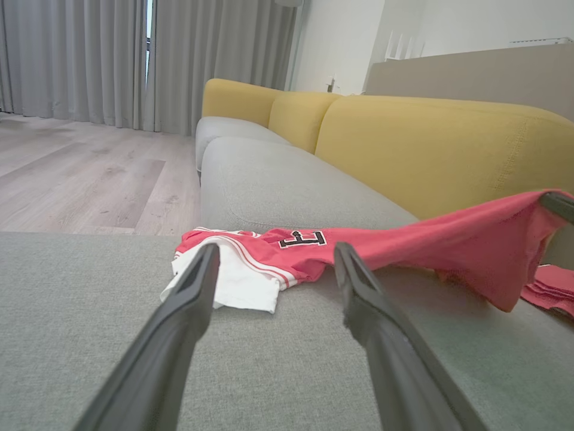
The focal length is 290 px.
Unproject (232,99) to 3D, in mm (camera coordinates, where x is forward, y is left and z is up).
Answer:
(2627, 490, 1038)

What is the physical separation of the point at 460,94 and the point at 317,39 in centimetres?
187.8

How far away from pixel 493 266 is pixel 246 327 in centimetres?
26.3

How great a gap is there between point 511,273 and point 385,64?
5.468 feet

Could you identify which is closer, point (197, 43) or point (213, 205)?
point (213, 205)

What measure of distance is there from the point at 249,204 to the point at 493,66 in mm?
1027

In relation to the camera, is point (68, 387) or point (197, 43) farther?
point (197, 43)

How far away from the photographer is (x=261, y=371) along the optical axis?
20.7cm

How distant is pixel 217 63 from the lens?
3.266 metres

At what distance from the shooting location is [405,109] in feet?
3.410

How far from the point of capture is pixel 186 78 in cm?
323.7

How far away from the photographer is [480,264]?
315mm

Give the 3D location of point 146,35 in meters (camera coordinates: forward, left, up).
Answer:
(2.996, 1.456, 1.870)

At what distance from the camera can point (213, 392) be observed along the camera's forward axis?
185 mm

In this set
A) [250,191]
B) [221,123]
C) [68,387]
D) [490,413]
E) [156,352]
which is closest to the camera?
[156,352]

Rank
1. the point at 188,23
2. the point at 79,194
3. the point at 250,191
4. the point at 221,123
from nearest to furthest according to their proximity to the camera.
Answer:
the point at 250,191 → the point at 79,194 → the point at 221,123 → the point at 188,23

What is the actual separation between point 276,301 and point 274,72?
3643mm

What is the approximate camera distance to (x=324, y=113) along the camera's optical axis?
167.2 cm

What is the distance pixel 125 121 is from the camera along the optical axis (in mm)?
3206

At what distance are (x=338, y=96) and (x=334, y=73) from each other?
0.759 metres

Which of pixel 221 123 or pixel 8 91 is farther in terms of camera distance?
pixel 8 91

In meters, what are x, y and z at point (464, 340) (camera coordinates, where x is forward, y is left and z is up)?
(0.282, -0.173, -0.122)

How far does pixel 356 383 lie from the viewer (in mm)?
214
